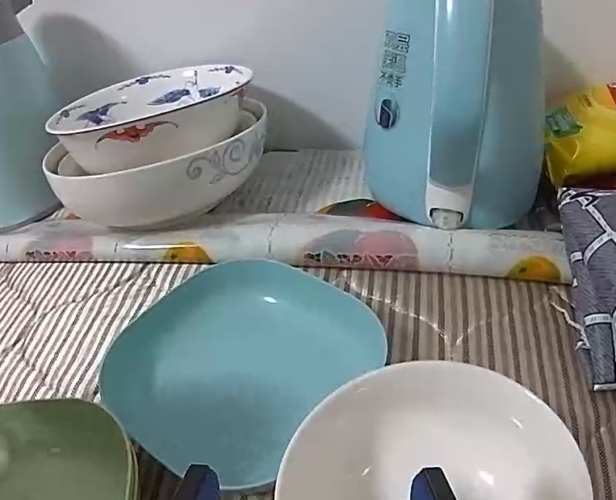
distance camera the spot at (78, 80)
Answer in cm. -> approx. 49.5 centimeters
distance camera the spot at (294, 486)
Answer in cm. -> approx. 17.0 centimeters
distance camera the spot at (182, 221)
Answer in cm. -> approx. 39.1 centimeters
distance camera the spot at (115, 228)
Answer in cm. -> approx. 38.9 centimeters
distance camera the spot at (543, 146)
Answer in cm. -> approx. 35.5 centimeters
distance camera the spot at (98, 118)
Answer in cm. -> approx. 44.5 centimeters
